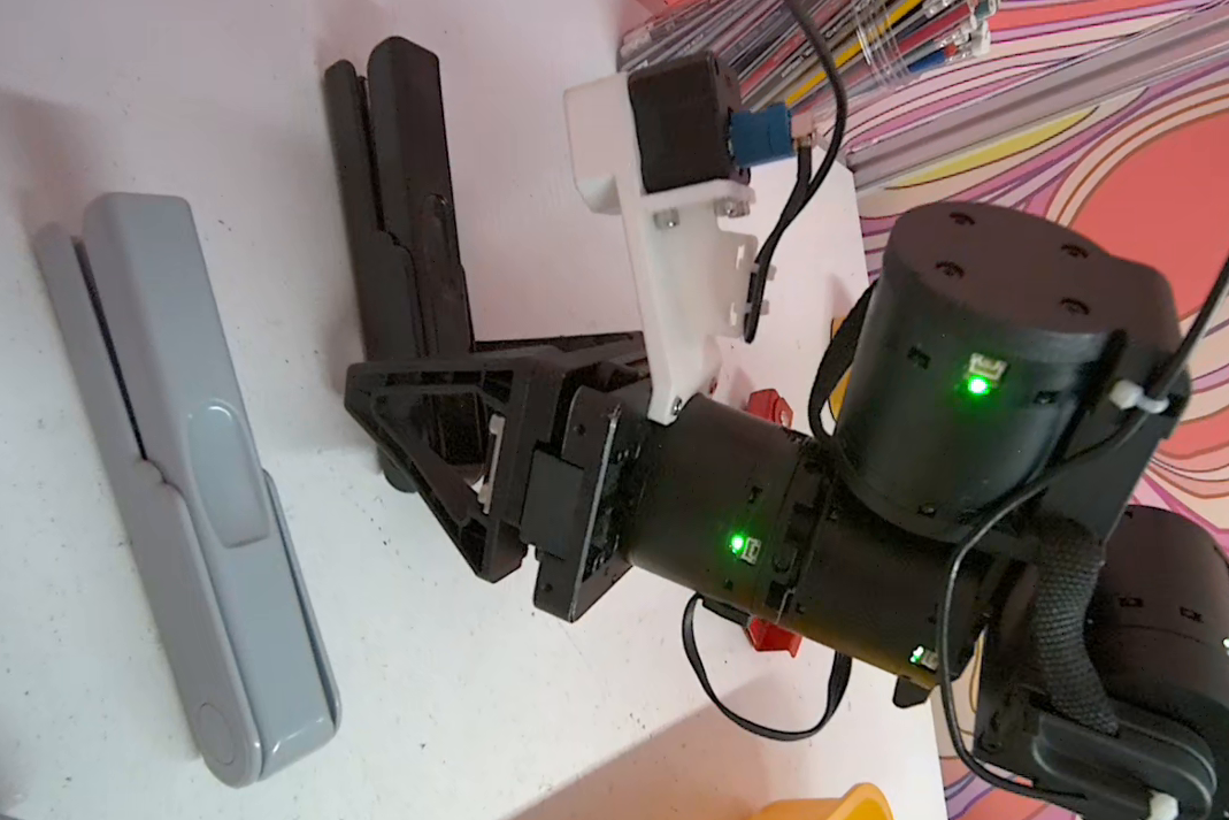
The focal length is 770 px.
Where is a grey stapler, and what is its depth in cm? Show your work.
Location: (132, 293)
Edge pixels: (119, 507), (258, 464)
Apparent span = √((258 − 119)² + (507 − 464)²) = 145 px
True span ≈ 3.6 cm
Depth = focal length × true span ÷ apparent span = 770 × 3.6 ÷ 145 = 19.1 cm
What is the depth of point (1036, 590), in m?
0.206
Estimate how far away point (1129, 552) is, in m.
0.233
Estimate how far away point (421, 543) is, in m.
0.281
